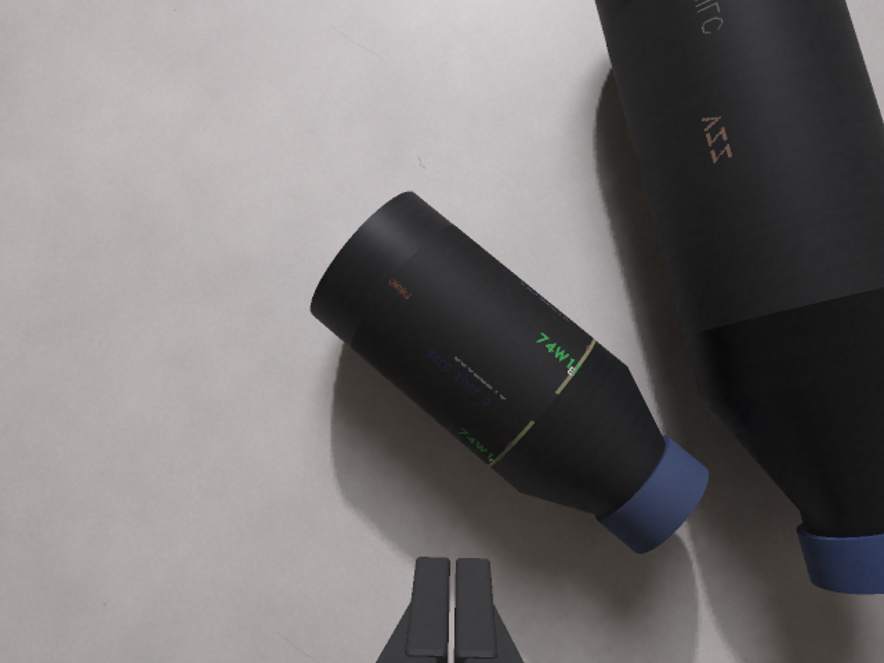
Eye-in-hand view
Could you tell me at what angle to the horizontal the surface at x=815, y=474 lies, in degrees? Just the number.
52
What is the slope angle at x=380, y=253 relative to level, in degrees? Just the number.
3
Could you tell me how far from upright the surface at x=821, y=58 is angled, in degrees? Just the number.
78
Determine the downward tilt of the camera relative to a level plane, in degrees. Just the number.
83
